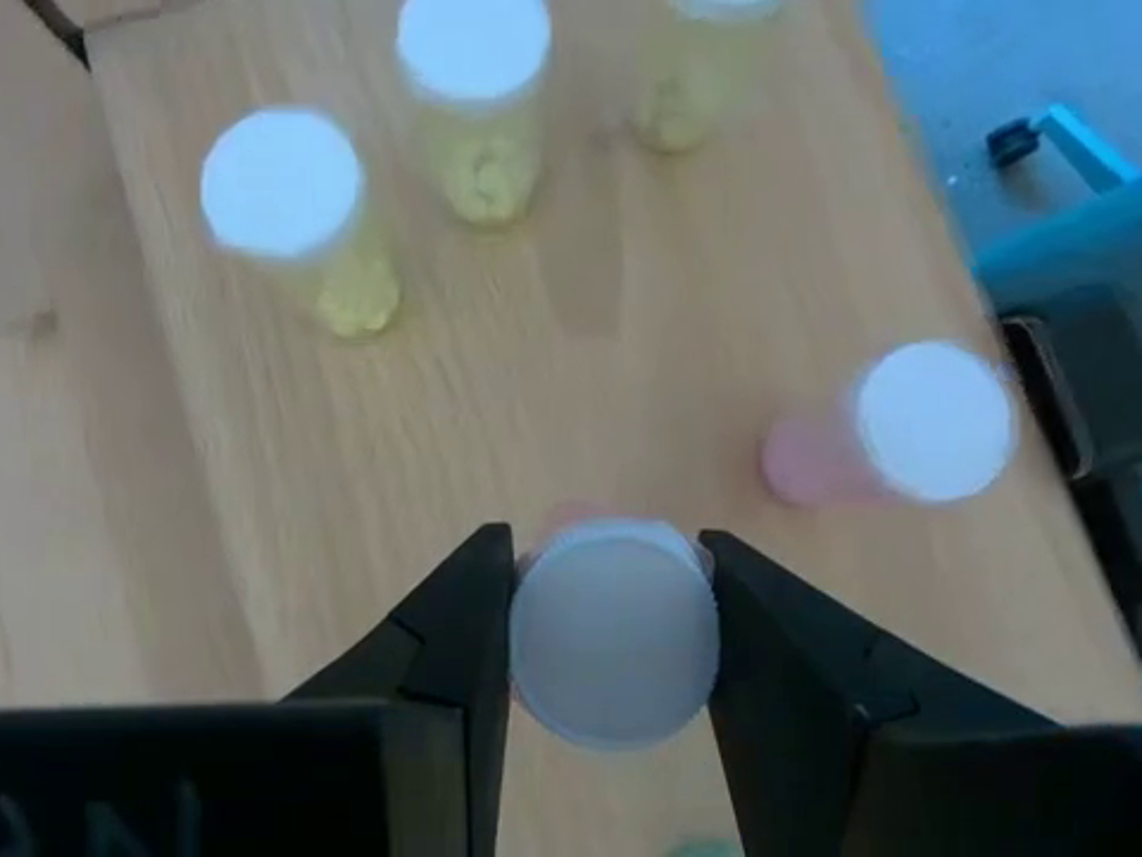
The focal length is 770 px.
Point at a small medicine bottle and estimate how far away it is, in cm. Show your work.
Pixel: (284, 174)
Edges: (226, 249), (365, 207)
Size in pixels = √((365 - 226)² + (249 - 207)²) = 145 px
True size ≈ 2.4 cm
Distance from the camera = focal length · true size / size in pixels = 770 · 2.4 / 145 = 12.7 cm
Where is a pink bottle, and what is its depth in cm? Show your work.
Pixel: (912, 441)
Edges: (888, 355), (888, 498)
Size in pixels = 498 - 355 = 143 px
True size ≈ 2.4 cm
Distance from the camera = focal length · true size / size in pixels = 770 · 2.4 / 143 = 12.9 cm
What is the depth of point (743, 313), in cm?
19.1
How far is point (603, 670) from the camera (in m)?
0.091
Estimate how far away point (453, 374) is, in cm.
18.7
